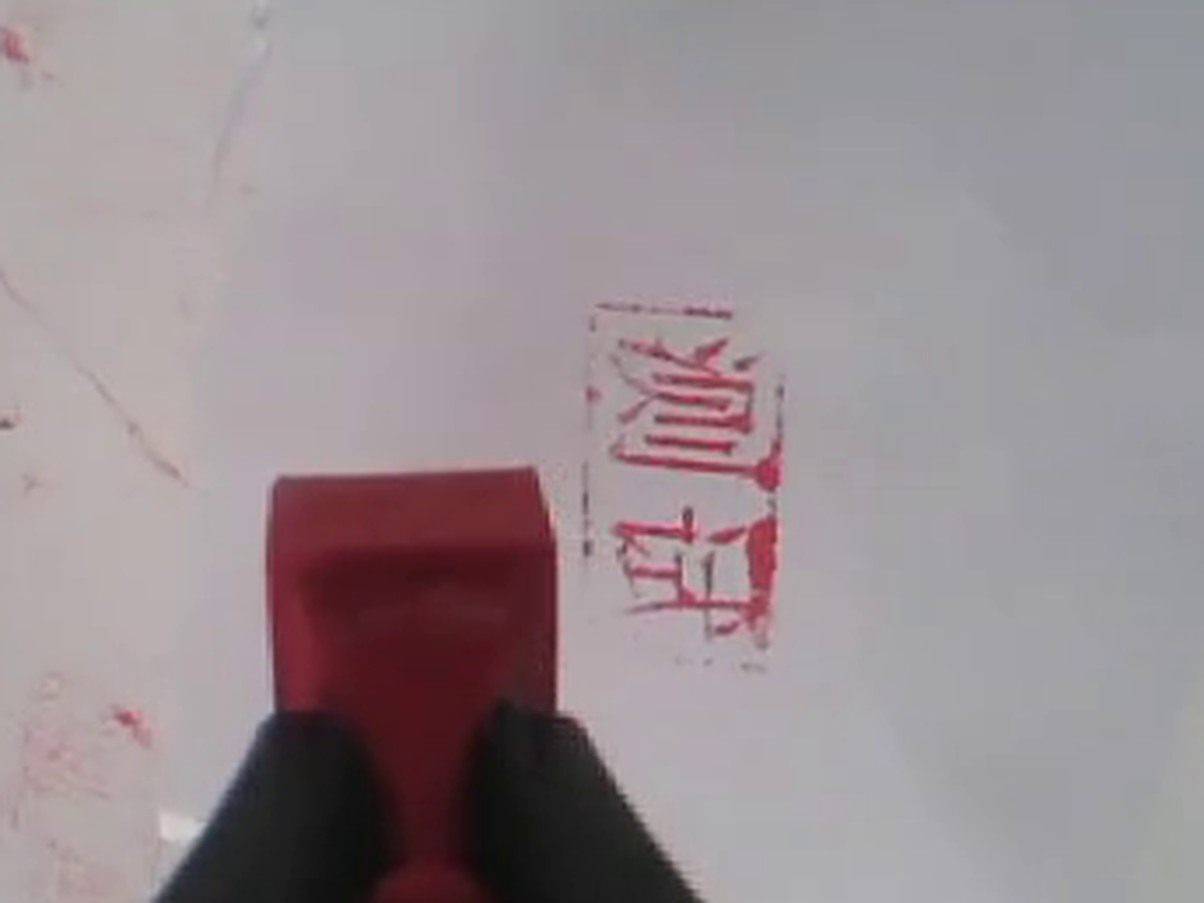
Compared to 30 millimetres, is the red stamp at 684,397 wider? Answer: no
What's the z-distance of the red stamp at 684,397 from the camera? Roughly is fine. Say it as you would aloud. Answer: one hundred sixty-nine millimetres
